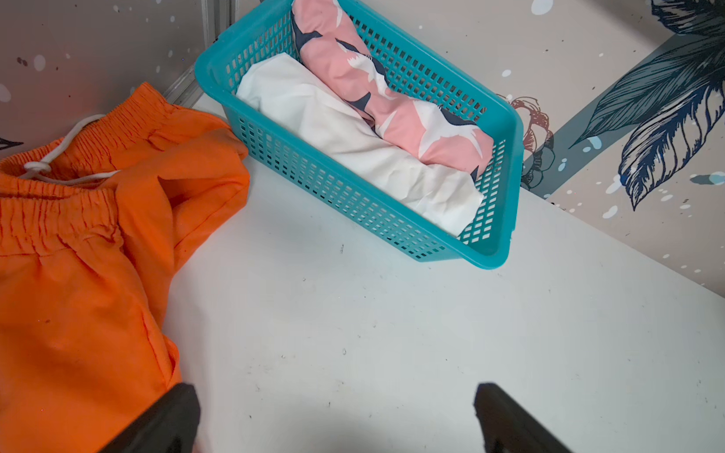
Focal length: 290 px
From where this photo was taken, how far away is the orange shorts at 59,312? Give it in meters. Around 0.198m.
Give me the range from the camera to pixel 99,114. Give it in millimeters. It's roughly 306mm from the lens.
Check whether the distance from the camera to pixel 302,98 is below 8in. no
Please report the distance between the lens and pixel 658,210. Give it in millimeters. Around 567mm.
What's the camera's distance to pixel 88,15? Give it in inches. 10.0in or so.
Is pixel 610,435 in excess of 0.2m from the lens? yes
